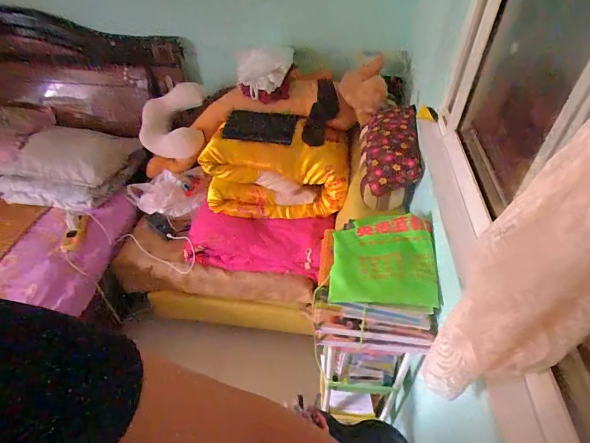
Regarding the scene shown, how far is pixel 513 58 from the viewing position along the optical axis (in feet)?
2.410

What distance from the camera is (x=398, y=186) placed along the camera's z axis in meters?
0.977

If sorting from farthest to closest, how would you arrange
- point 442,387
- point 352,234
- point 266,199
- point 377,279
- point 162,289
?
point 162,289
point 266,199
point 352,234
point 377,279
point 442,387

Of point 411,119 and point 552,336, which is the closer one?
point 552,336

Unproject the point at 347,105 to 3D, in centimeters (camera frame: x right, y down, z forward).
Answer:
(19.9, -43.8, 135.0)

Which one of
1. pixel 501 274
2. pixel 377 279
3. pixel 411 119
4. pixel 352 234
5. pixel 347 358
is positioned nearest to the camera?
pixel 501 274

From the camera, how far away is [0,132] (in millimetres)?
1518

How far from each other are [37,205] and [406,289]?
1558mm

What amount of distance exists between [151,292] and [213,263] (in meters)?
0.335

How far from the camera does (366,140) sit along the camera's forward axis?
1072mm

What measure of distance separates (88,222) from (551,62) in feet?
5.170

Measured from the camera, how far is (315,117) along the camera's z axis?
4.606 feet

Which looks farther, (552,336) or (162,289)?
(162,289)

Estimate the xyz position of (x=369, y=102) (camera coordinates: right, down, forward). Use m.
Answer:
(0.282, -0.452, 1.358)

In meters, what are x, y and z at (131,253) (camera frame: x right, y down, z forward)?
(-0.657, 0.130, 1.434)

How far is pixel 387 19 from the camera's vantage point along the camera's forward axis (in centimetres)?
102.5

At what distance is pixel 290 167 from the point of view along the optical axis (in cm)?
125.6

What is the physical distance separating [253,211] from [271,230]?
0.101 meters

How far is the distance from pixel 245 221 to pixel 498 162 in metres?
0.851

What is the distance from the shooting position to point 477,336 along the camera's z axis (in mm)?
427

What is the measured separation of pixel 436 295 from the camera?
0.727 metres

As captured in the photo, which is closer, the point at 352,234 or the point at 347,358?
the point at 352,234

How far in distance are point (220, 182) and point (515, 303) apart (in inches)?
41.86
